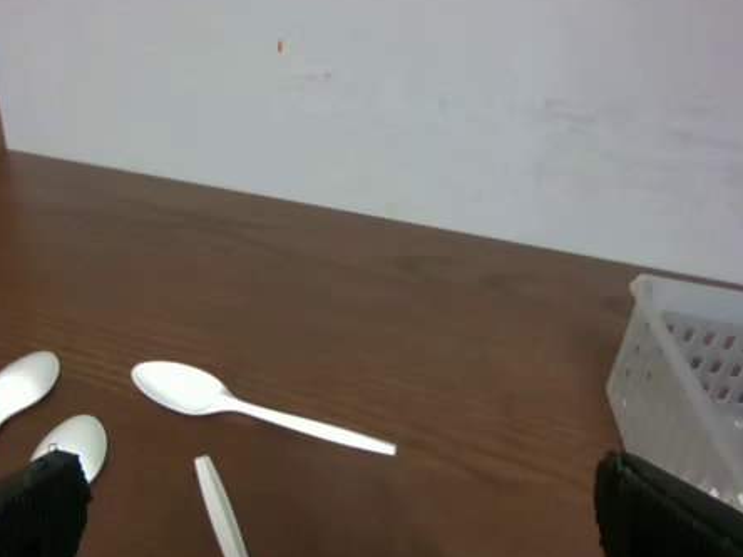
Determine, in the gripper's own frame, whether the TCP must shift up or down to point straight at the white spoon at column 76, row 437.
down
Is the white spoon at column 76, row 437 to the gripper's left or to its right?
left
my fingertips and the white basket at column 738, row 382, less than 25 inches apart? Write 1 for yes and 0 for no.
1
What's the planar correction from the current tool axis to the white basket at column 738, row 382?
right 11.3 inches, down 6.0 inches
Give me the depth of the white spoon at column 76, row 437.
~12.2 inches
